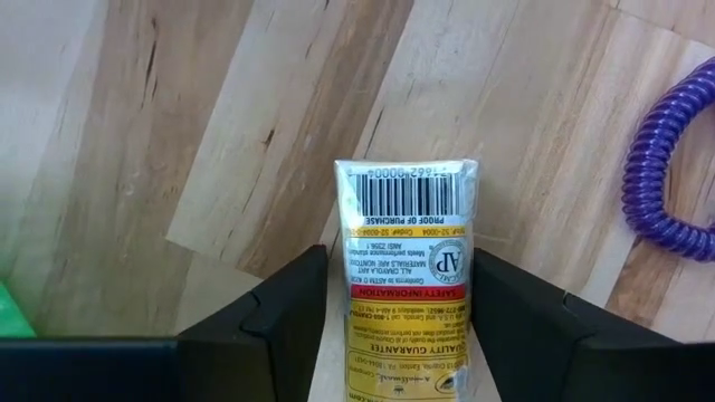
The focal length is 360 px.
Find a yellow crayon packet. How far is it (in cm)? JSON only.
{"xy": [404, 212], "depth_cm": 8.1}
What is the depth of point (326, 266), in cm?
10.1
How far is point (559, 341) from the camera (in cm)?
6.1
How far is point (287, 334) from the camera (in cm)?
6.7
